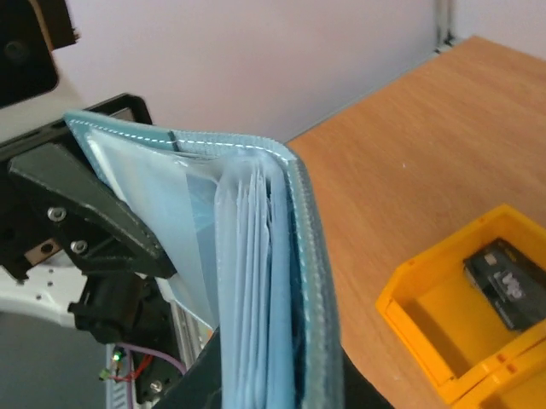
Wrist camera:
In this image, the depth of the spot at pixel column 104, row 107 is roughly 0.176 m.
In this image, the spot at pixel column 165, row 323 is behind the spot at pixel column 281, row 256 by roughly 0.441 m.
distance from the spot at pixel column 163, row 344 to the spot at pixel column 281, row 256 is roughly 0.497 m
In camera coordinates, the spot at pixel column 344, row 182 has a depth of 0.564 m.
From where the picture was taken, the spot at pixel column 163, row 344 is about 0.490 m away.
